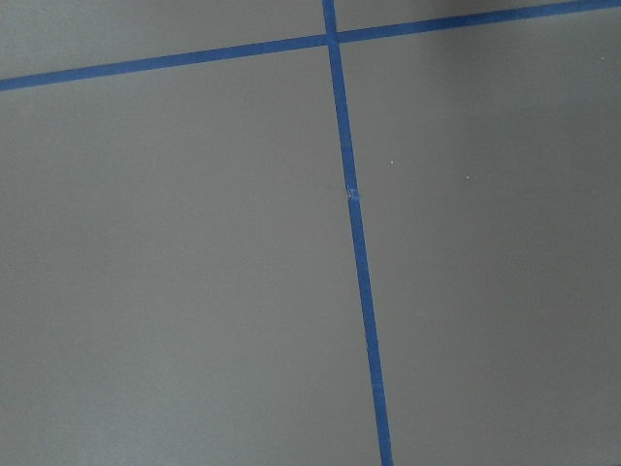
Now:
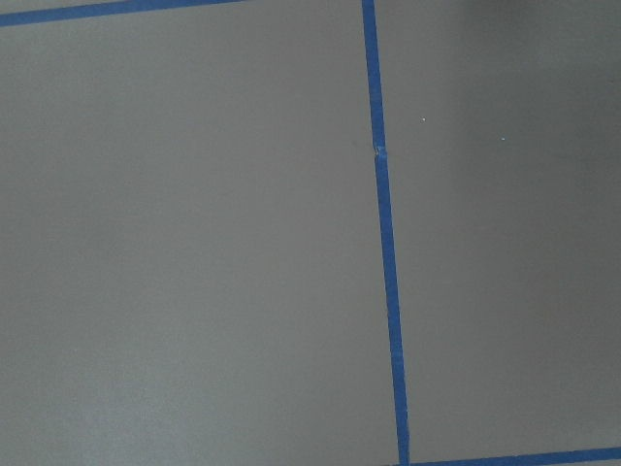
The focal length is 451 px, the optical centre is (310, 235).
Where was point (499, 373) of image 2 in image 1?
[476, 400]
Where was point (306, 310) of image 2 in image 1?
[289, 347]
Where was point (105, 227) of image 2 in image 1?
[95, 275]
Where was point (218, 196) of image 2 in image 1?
[202, 242]
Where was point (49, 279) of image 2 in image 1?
[44, 326]
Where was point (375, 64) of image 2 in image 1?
[344, 113]
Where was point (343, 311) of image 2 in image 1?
[325, 346]
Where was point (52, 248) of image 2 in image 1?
[46, 297]
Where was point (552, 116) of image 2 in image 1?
[512, 154]
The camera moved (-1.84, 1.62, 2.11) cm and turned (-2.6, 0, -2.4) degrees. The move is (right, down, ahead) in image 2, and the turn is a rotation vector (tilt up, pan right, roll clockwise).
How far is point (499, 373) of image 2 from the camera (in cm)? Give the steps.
In image 1: (476, 400)
Lens distortion: small
With the camera's turn undone = (476, 400) rotated by (2.6, 0, 2.4) degrees = (467, 384)
Disparity in x = 467 - 499 = -32 px
Pixels from centre = 467 - 310 = 157 px
Depth = (focal length · move right - pixels from centre · move ahead) / disparity = (451 · (-1.84) - 157 · 2.11) / (-32) = (-829.84 - 331.27) / (-32) = -1161.11 / (-32) = 36.3 cm
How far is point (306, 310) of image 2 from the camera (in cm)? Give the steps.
In image 1: (289, 347)
Lens distortion: small
With the camera's turn undone = (289, 347) rotated by (2.6, 0, 2.4) degrees = (285, 325)
Disparity in x = 285 - 306 = -21 px
Pixels from centre = 285 - 310 = -25 px
Depth = (focal length · move right - pixels from centre · move ahead) / disparity = (451 · (-1.84) - (-25) · 2.11) / (-21) = (-829.84 - (-52.75)) / (-21) = -777.09 / (-21) = 37.0 cm
